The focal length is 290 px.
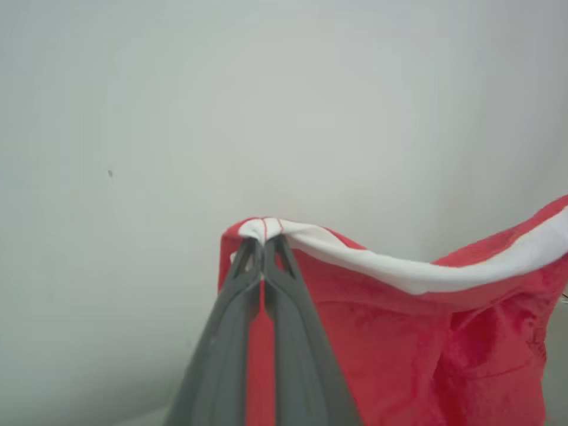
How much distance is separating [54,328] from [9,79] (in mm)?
277

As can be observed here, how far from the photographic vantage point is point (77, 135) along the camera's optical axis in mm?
249

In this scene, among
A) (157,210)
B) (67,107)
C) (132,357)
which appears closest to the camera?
(67,107)

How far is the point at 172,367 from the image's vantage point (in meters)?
0.425

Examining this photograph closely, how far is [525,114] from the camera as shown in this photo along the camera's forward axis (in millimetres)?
546

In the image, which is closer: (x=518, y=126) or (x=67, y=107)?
(x=67, y=107)

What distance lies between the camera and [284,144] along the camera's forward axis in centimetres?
34.9

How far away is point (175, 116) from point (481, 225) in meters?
0.630

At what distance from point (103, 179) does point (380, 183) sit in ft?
1.207

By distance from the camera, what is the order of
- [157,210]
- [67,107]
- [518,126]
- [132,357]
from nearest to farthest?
1. [67,107]
2. [157,210]
3. [132,357]
4. [518,126]

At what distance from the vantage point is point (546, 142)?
24.22 inches

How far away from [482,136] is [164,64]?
520 millimetres

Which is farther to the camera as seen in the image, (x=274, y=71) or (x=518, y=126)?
(x=518, y=126)

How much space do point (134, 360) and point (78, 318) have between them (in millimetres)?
109

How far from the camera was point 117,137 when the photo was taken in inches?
10.42

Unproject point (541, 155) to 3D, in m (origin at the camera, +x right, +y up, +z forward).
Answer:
(0.529, 0.119, 0.621)

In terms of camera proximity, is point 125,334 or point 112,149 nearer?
point 112,149

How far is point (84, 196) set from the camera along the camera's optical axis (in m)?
0.272

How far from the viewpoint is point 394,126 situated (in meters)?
0.419

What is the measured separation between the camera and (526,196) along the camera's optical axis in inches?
25.78

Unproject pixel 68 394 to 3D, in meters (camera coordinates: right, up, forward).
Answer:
(-0.297, -0.253, 0.365)

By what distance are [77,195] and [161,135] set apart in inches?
4.08

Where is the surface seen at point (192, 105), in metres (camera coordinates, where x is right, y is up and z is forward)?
(-0.095, 0.111, 0.286)
